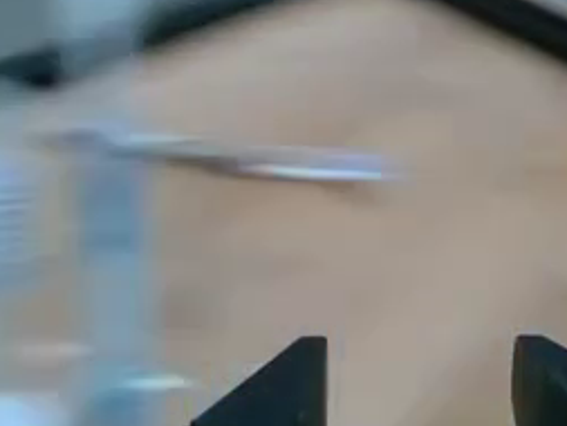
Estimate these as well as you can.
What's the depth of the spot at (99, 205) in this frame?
Around 39.5 centimetres
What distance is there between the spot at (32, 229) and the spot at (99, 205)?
Around 3.8 centimetres
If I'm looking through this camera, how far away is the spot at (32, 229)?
Around 37.3 centimetres
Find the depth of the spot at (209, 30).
Around 56.8 centimetres
